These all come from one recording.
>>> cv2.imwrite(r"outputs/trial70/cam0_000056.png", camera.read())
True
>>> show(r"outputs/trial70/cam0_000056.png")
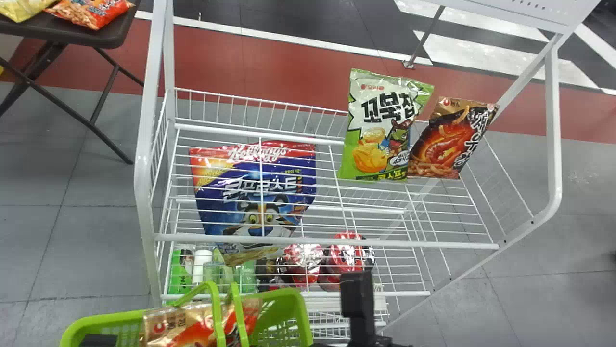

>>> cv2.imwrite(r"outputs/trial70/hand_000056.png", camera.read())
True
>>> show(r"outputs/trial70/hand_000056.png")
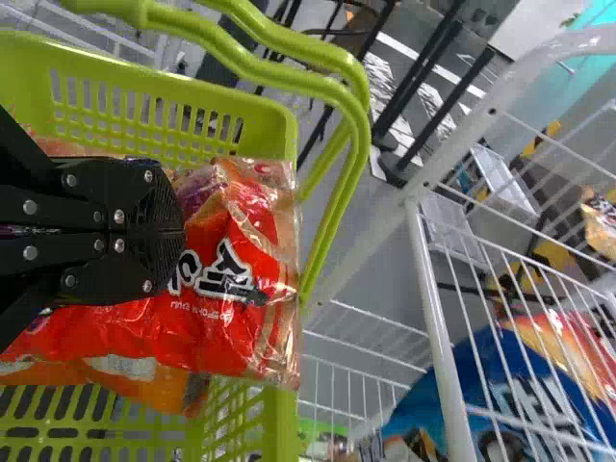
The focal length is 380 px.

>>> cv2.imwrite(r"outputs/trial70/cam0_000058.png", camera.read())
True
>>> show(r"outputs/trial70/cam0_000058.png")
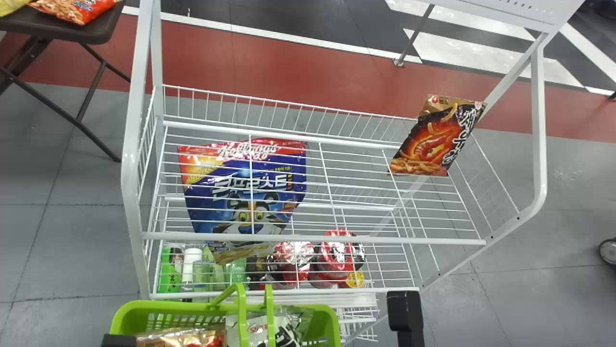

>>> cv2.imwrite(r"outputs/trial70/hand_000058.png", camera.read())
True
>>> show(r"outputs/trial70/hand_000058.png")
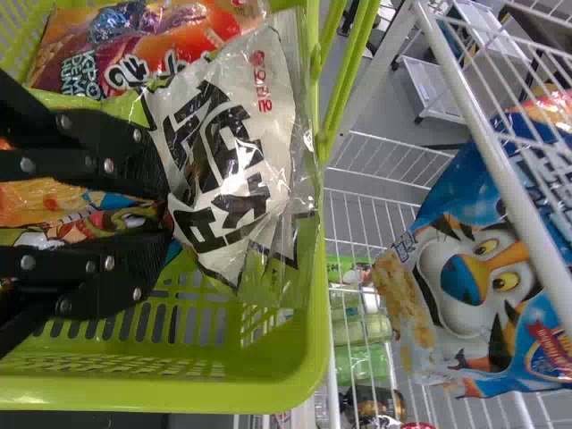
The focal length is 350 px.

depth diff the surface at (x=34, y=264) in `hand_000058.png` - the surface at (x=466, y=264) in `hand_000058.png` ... -26.2 centimetres.
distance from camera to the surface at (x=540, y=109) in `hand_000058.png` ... 35.4 centimetres.
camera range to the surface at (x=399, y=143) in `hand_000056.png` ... 288.9 centimetres.
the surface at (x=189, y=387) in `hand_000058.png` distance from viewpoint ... 16.6 centimetres.
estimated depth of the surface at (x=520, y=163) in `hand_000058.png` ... 34.0 centimetres.
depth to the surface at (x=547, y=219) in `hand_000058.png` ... 31.9 centimetres.
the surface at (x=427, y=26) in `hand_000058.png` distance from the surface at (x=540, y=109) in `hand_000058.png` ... 15.6 centimetres.
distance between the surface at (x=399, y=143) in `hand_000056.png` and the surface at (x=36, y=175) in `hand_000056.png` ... 295.5 centimetres.
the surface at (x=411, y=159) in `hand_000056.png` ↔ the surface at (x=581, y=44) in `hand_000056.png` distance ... 248.8 centimetres.
